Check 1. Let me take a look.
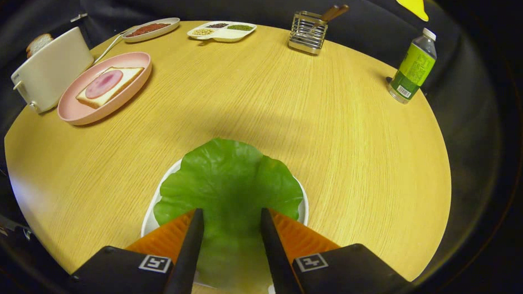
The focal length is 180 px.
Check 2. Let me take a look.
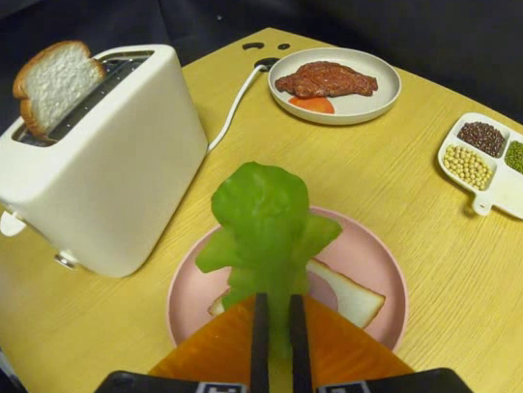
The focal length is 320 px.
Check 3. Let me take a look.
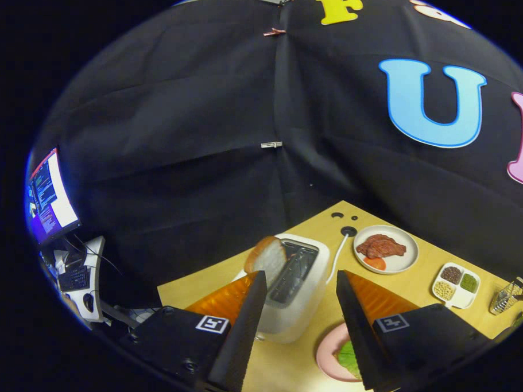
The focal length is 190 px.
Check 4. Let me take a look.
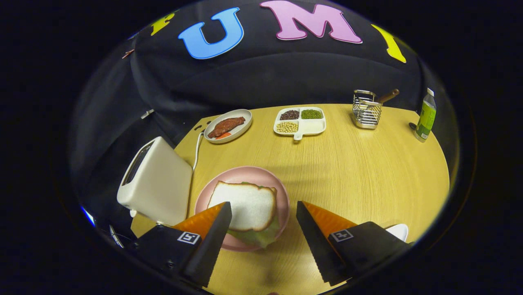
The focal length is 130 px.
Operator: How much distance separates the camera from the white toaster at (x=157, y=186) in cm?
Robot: 19.7 centimeters
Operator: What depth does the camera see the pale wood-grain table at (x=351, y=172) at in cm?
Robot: 24.1 centimeters
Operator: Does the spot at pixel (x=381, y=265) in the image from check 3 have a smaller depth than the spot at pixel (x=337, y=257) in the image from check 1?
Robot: no
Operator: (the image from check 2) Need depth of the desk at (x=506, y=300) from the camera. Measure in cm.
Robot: 22.8 centimeters
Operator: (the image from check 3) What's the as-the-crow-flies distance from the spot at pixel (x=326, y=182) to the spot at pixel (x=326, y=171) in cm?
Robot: 6.1 centimeters
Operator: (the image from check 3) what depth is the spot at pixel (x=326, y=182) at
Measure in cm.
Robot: 82.1 centimeters
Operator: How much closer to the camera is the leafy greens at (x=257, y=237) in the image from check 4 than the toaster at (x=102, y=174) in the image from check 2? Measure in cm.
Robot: 4.5 centimeters
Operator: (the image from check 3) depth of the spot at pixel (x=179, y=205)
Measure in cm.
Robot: 77.8 centimeters
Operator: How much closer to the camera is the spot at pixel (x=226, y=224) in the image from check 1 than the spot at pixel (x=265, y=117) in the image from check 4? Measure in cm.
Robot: 36.2 centimeters
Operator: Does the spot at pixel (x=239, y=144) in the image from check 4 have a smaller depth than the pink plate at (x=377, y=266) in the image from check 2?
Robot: no
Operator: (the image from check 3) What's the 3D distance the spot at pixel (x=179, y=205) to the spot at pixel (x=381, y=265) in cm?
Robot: 79.3 centimeters
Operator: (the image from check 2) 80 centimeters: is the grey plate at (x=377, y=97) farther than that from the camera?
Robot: no
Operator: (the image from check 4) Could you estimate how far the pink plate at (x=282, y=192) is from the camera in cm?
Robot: 23.6 centimeters
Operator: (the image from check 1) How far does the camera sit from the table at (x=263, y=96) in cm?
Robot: 25.7 centimeters
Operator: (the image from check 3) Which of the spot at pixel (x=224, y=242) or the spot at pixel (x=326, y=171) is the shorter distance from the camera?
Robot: the spot at pixel (x=326, y=171)
